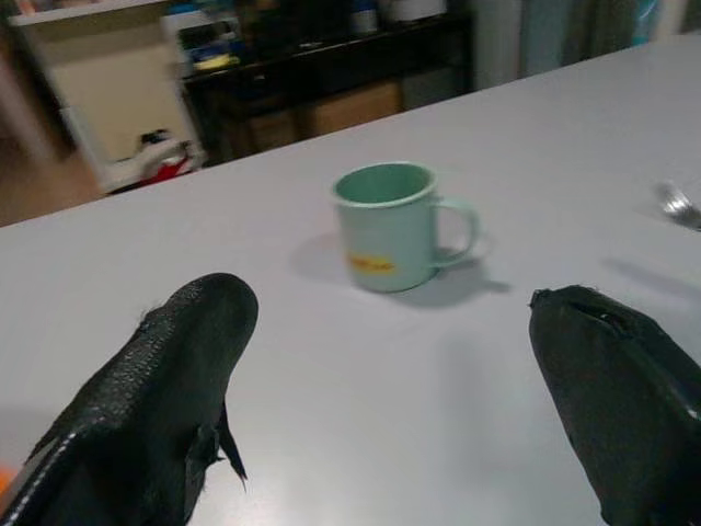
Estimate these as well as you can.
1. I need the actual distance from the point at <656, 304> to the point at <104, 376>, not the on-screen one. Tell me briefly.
About 334 mm, straight-line.
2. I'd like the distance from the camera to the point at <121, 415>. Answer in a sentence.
The point at <121, 415> sits about 57 mm away.
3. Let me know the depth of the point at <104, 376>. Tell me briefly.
Around 62 mm.
